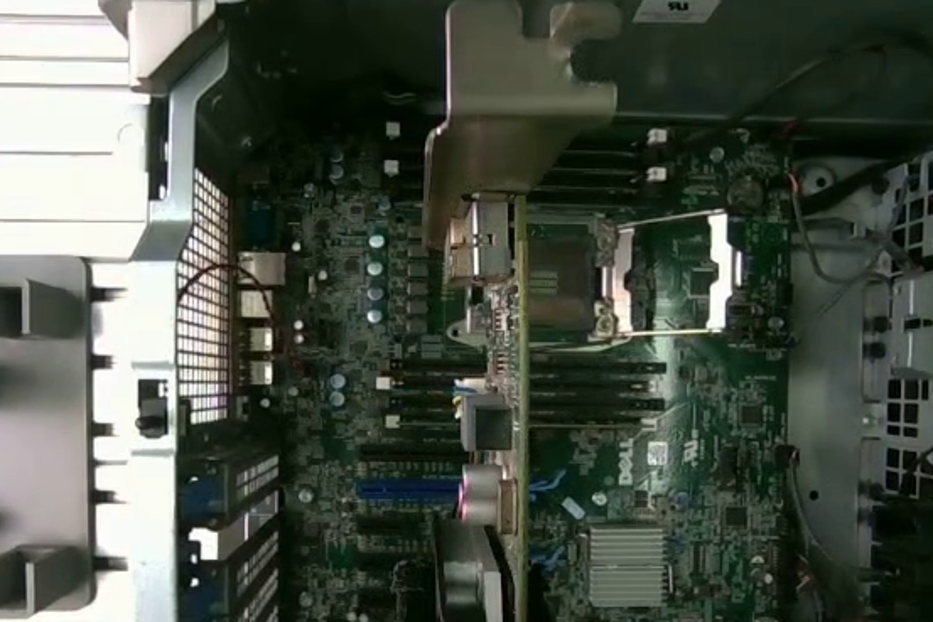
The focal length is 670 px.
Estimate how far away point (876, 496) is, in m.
0.383
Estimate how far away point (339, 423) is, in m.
0.372
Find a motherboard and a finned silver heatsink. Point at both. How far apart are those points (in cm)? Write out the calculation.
Motherboard: at (647, 371), depth ~ 37.2 cm
Finned silver heatsink: at (625, 553), depth ~ 37.0 cm
Gap across the image ~ 10.3 cm
Depth gap = 37.2 - 37.0 = 0.2 cm
Distance = sqrt(gap across the image**2 + depth gap**2) = sqrt(10.3**2 + 0.2**2) = 10.3 cm
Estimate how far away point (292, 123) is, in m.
0.368
